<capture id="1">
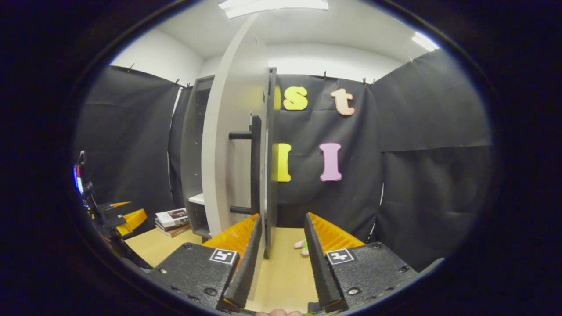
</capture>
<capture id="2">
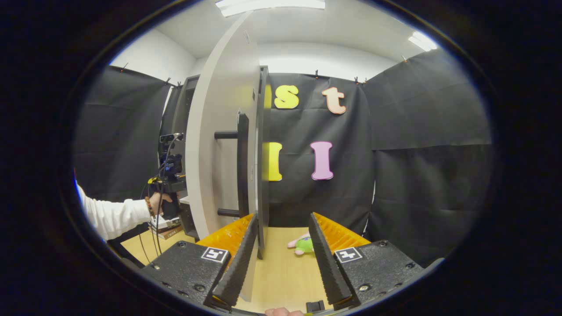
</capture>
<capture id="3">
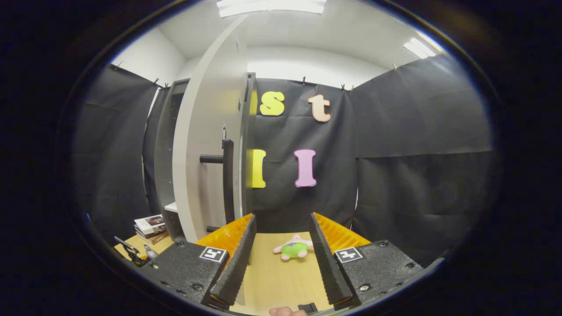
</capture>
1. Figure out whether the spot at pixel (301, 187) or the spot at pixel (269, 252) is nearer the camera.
spot at pixel (269, 252)
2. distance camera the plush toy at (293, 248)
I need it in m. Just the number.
0.597
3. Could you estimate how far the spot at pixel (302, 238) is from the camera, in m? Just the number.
0.818
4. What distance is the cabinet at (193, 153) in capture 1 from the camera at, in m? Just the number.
0.544
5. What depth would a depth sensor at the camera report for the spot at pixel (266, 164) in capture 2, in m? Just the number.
0.612
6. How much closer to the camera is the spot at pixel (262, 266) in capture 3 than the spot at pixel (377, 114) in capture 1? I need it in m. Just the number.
0.410
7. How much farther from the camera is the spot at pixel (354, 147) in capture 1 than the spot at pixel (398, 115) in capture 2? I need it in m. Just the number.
0.308
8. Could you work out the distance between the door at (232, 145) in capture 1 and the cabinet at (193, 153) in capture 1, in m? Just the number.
0.521
